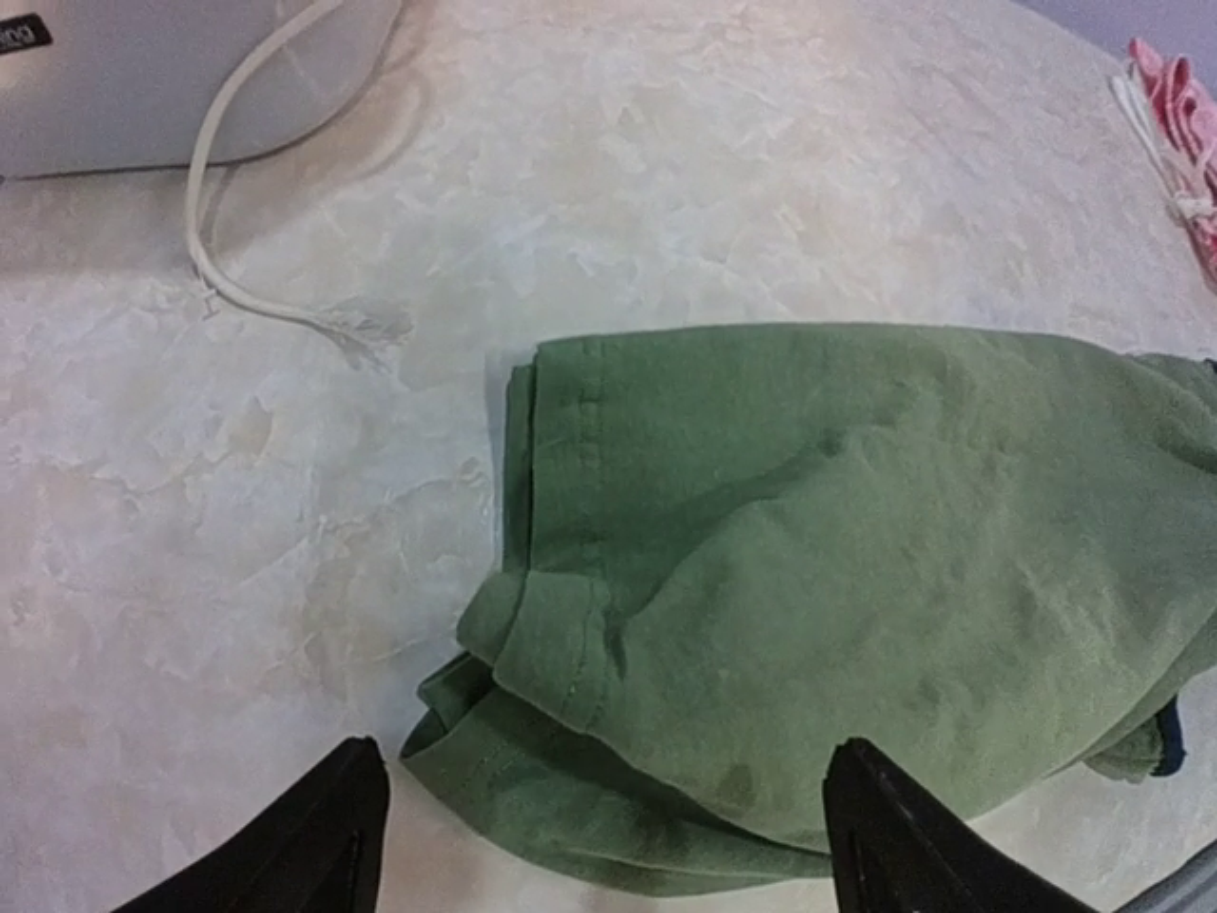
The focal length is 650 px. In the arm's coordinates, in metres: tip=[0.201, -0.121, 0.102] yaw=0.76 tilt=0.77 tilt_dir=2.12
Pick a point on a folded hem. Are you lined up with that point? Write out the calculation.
Folded hem: pixel (569, 666)
Spot straight below the gripper: (547, 725)
Error right in the image ≈ 0.001 m
Error up in the image ≈ 0.018 m
Image right, in the arm's axes = (cos(yaw), sin(yaw)) = (cos(0.76), sin(0.76)) = (0.725, 0.689)
Image up, in the arm's axes = (-sin(yaw), cos(yaw)) = (-0.689, 0.725)
Move = error right * image right + error up * image up = 0.001 * (0.725, 0.689) + 0.018 * (-0.689, 0.725) = (-0.012, 0.014) m
New position = tip + move = (0.201, -0.121) + (-0.012, 0.014) = (0.189, -0.107) m
Length of the move = sqrt((-0.012)^2 + 0.014^2) = 0.018 m
Lined up (within 0.02 m)? 0.018 < 0.02, so yes
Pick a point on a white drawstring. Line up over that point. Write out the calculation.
White drawstring: pixel (232, 293)
Spot straight below the gripper: (547, 725)
Error right in the image ≈ -0.120 m
Error up in the image ≈ 0.138 m
Image right, in the arm's axes = (cos(yaw), sin(yaw)) = (cos(0.76), sin(0.76)) = (0.725, 0.689)
Image up, in the arm's axes = (-sin(yaw), cos(yaw)) = (-0.689, 0.725)
Move = error right * image right + error up * image up = -0.120 * (0.725, 0.689) + 0.138 * (-0.689, 0.725) = (-0.182, 0.017) m
New position = tip + move = (0.201, -0.121) + (-0.182, 0.017) = (0.019, -0.104) m
Length of the move = sqrt((-0.182)^2 + 0.017^2) = 0.183 m
Lined up to begin with (within 0.02 m)? 0.183 >= 0.02, so no
